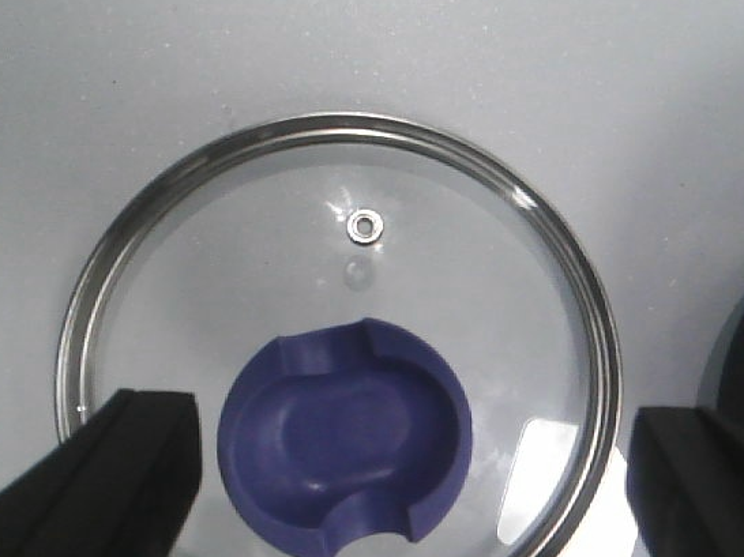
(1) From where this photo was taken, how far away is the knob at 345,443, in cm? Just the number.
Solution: 16.7
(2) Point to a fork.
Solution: not in view
